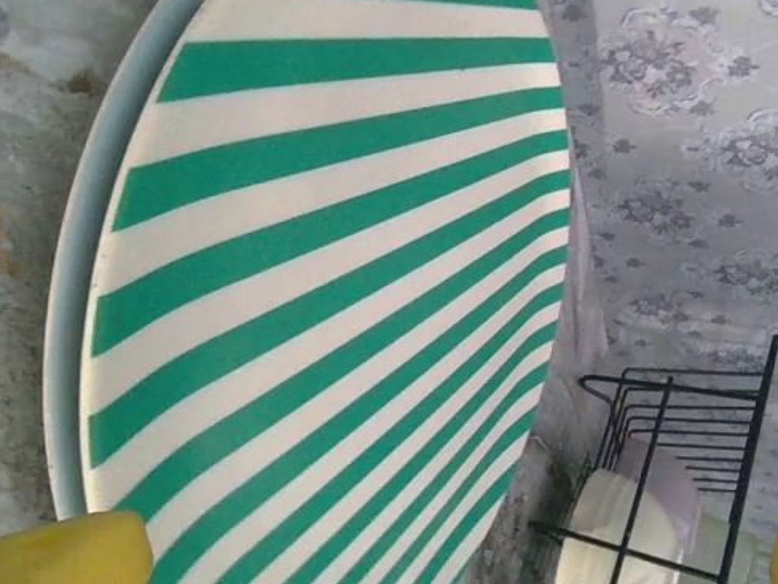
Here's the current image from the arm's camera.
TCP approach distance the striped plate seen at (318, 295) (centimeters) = 7.9
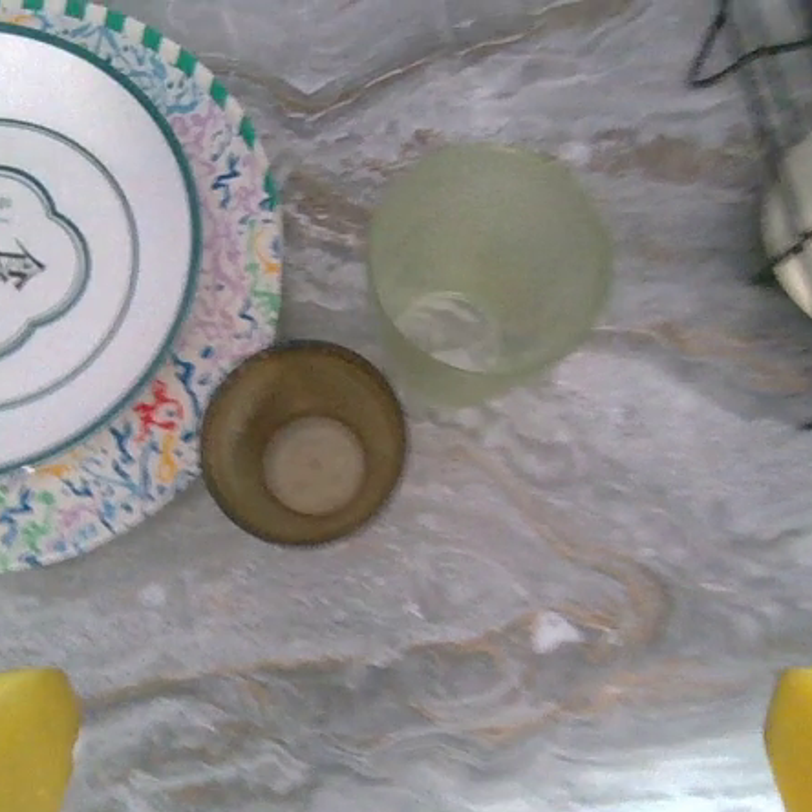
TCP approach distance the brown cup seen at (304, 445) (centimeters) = 22.4
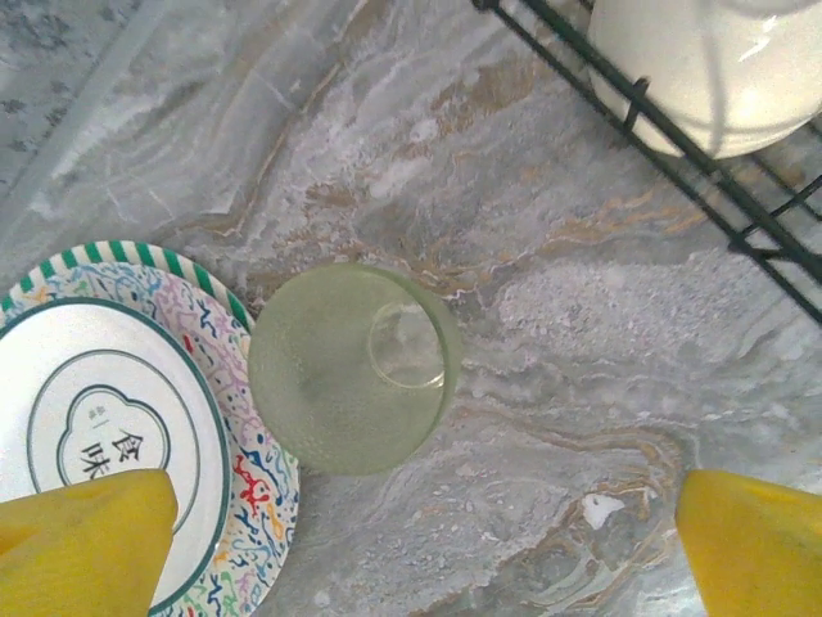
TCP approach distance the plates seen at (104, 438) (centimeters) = 18.4
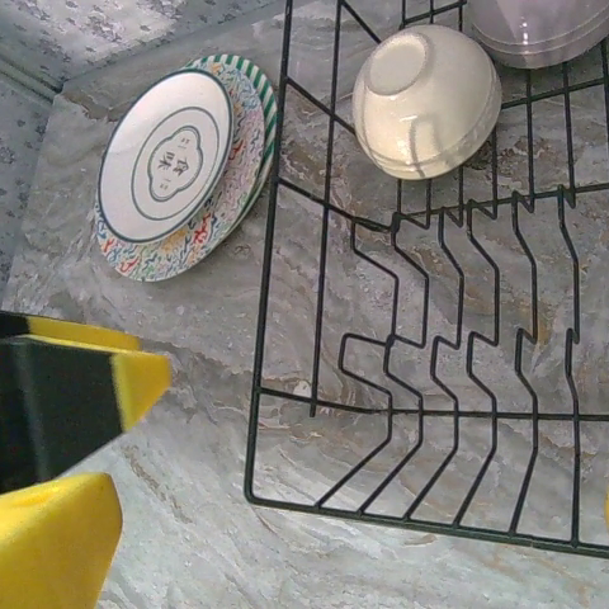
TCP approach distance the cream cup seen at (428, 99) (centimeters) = 29.2
